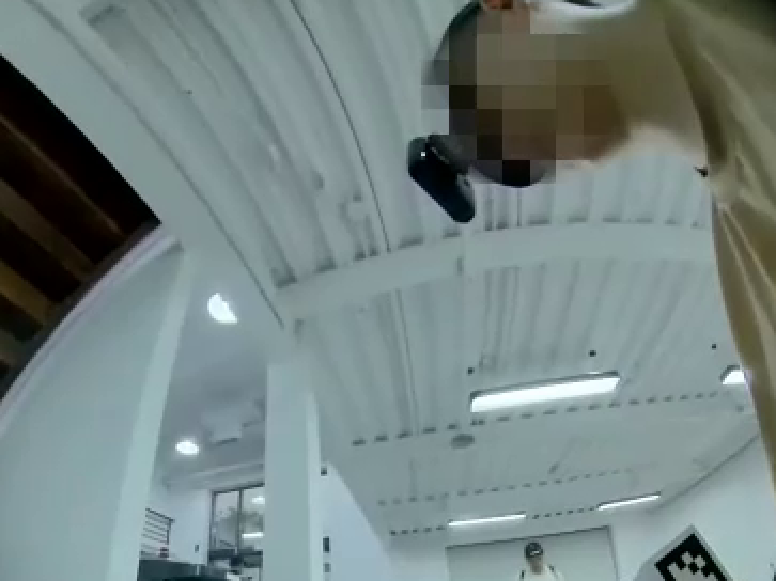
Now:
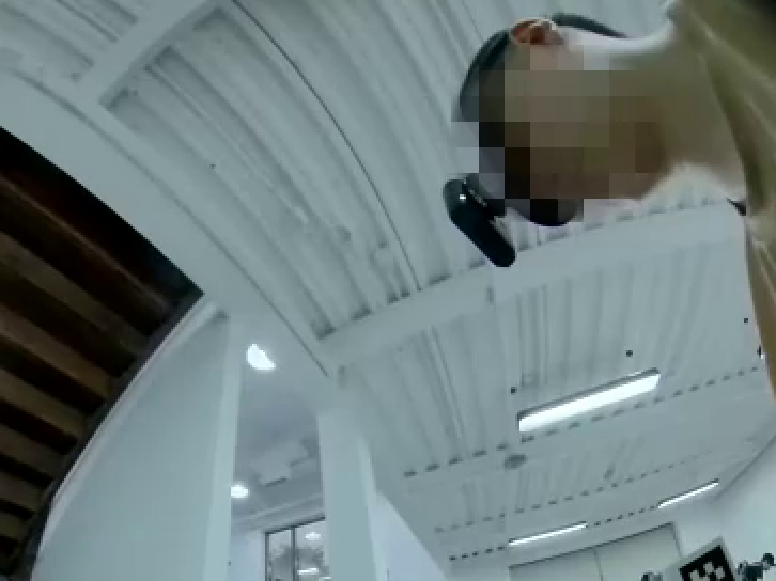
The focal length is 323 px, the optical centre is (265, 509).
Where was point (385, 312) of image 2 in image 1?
[350, 269]
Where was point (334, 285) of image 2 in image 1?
[301, 233]
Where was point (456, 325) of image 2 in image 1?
[422, 294]
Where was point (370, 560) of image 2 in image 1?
[305, 517]
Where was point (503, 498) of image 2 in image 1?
[448, 479]
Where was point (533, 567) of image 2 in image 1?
[469, 549]
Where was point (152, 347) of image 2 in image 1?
[99, 274]
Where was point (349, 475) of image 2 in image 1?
[293, 430]
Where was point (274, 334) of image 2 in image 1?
[232, 277]
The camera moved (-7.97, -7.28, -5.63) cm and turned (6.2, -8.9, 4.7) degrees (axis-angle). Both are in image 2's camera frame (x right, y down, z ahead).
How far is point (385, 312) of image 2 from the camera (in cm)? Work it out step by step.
Match in image 1: (350, 269)
Lens distortion: too large to triangulate
Estimated depth ~ 162.8 cm
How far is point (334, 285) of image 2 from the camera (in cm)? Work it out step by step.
Match in image 1: (301, 233)
Lens distortion: too large to triangulate
Estimated depth ~ 155.6 cm
